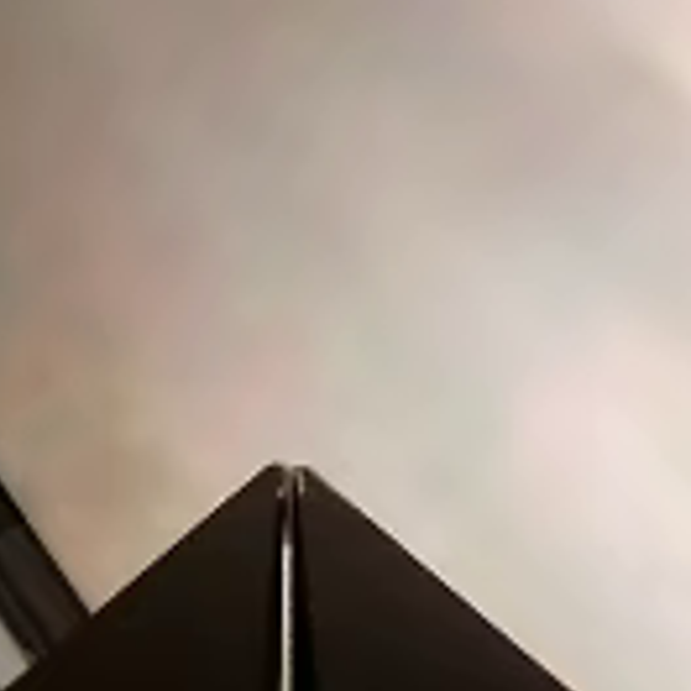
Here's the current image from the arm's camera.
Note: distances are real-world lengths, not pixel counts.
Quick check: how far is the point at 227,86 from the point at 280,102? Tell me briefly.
Around 24 mm, point to point.

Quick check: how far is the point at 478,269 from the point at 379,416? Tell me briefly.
Around 67 mm, point to point.

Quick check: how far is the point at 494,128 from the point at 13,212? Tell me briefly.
Around 204 mm, point to point.

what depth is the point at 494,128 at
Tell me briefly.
The depth is 469 mm.

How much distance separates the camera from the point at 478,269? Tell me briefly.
That's 457 mm.

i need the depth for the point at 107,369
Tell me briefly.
Estimated at 477 mm.

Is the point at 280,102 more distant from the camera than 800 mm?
No.

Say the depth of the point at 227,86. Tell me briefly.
About 498 mm from the camera.

